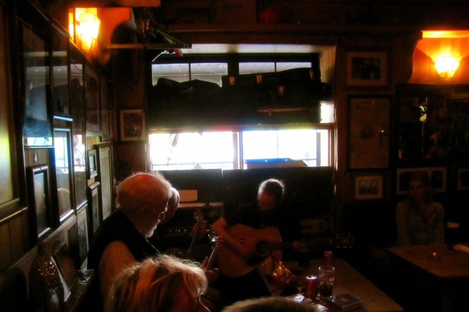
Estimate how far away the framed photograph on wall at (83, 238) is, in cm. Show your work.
Opposite edges: (81, 207), (84, 262)
Actual size ≈ 31.5 cm
Size in pixels = √((84 − 81)² + (262 − 207)²) = 55 px
Focal length ≈ 330 px
Depth = focal length × actual size ÷ size in pixels = 330 × 31.5 ÷ 55 = 189.0 cm
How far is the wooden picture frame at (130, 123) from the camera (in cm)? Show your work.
Opposite edges: (132, 109), (132, 141)
Actual size ≈ 31.6 cm
Size in pixels = 141 − 109 = 32 px
Depth = focal length × actual size ÷ size in pixels = 330 × 31.6 ÷ 32 = 325.9 cm
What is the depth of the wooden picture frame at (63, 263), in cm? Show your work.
Opposite edges: (55, 243), (73, 283)
Actual size ≈ 19.2 cm
Size in pixels = √((73 − 55)² + (283 − 243)²) = 44 px
Depth = focal length × actual size ÷ size in pixels = 330 × 19.2 ÷ 44 = 144.0 cm
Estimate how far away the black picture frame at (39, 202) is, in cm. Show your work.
Opposite edges: (34, 166), (37, 240)
Actual size ≈ 28.0 cm
Size in pixels = √((37 − 34)² + (240 − 166)²) = 74 px
Depth = focal length × actual size ÷ size in pixels = 330 × 28.0 ÷ 74 = 124.9 cm
